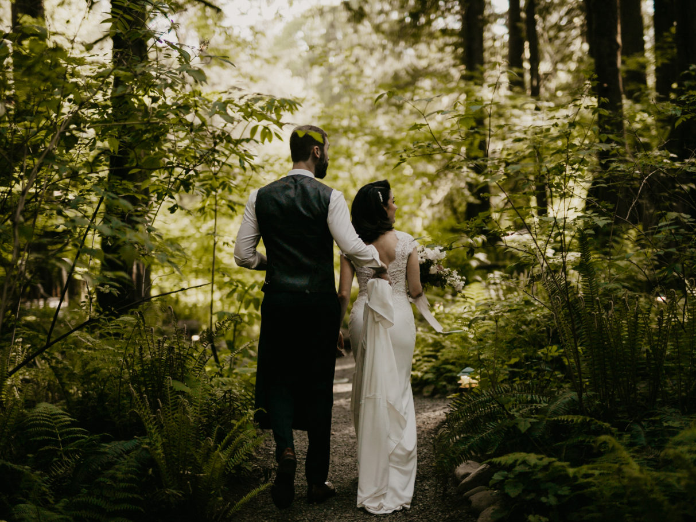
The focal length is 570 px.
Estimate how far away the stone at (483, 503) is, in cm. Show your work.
Opposite edges: (470, 509), (498, 492)
Actual span ≈ 22.4 cm
Span in the image = sqrt((498 - 470)^2 + (509 - 492)^2) = 33 px
Depth = focal length * actual span / span in the image = 570 * 22.4 / 33 = 386.9 cm
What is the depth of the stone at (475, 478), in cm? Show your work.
Opposite edges: (460, 493), (491, 468)
Actual span ≈ 29.4 cm
Span in the image = sqrt((491 - 460)^2 + (493 - 468)^2) = 40 px
Depth = focal length * actual span / span in the image = 570 * 29.4 / 40 = 418.9 cm
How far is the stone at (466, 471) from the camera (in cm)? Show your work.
Opposite edges: (456, 478), (478, 462)
Actual span ≈ 21.4 cm
Span in the image = sqrt((478 - 456)^2 + (478 - 462)^2) = 27 px
Depth = focal length * actual span / span in the image = 570 * 21.4 / 27 = 451.8 cm
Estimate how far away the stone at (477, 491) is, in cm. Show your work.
Opposite edges: (463, 496), (487, 486)
Actual span ≈ 18.6 cm
Span in the image = sqrt((487 - 463)^2 + (496 - 486)^2) = 26 px
Depth = focal length * actual span / span in the image = 570 * 18.6 / 26 = 407.8 cm
